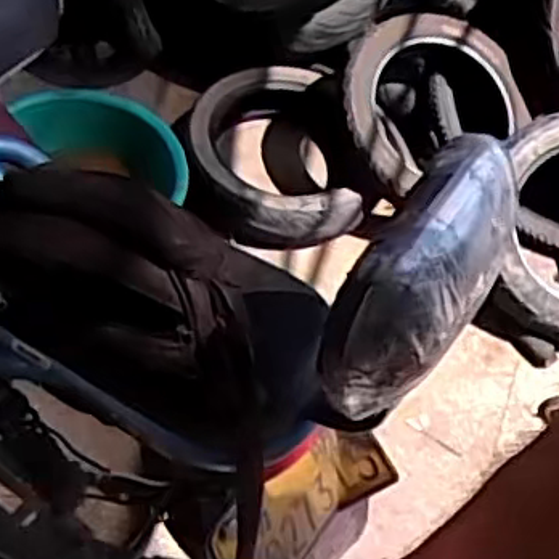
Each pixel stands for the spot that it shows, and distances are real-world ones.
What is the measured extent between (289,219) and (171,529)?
1.786 feet

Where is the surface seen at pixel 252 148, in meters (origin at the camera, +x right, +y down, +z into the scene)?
(-0.049, -0.236, 1.644)

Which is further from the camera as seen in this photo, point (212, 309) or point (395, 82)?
point (395, 82)

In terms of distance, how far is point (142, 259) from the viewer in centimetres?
59.8

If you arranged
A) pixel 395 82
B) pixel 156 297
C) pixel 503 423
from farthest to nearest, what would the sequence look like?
pixel 395 82, pixel 503 423, pixel 156 297

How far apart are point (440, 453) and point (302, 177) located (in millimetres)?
590

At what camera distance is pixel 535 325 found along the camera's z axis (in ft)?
4.691

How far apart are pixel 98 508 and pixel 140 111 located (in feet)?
2.137

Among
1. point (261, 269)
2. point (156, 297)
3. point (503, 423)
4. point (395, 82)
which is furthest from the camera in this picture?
point (395, 82)

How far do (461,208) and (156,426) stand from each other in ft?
0.939

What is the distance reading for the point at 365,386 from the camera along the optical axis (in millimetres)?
473

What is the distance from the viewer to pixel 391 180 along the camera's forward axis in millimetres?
1458

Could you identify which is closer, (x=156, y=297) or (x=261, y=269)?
(x=156, y=297)

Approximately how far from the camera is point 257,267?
28.04 inches

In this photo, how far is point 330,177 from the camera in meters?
1.663

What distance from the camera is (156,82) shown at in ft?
5.640

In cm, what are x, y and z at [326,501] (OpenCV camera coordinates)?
(4.3, 20.3, 81.0)

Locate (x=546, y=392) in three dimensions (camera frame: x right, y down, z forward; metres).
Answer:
(0.421, 0.180, 1.431)

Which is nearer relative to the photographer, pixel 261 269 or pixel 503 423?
pixel 261 269

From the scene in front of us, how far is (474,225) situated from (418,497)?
2.942ft

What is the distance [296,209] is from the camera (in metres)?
1.476

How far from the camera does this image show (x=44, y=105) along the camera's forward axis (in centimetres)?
145.9

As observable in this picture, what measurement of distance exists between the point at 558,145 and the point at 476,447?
1.652 feet
